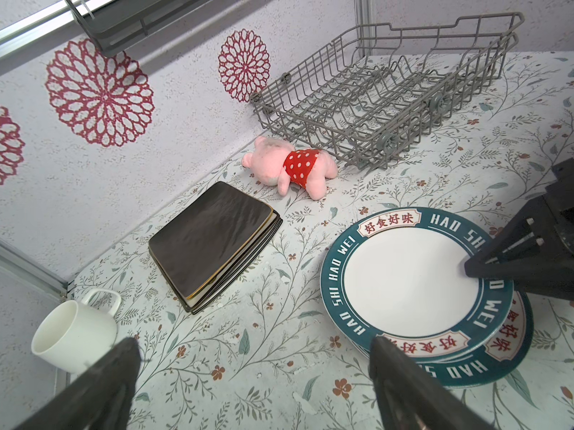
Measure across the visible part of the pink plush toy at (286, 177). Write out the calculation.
True span ≈ 9.6 cm
Edges: (282, 195), (294, 147)
Apparent span = √((294 − 282)² + (195 − 147)²) = 49 px
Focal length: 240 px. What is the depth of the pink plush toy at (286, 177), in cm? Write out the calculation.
Distance = focal length × true span ÷ apparent span = 240 × 9.6 ÷ 49 = 47.0 cm
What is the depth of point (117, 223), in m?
0.675
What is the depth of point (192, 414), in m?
0.311
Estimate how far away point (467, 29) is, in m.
0.632
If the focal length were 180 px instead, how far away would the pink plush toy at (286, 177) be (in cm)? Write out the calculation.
Distance = focal length × true span ÷ apparent span = 180 × 9.6 ÷ 49 = 35.3 cm
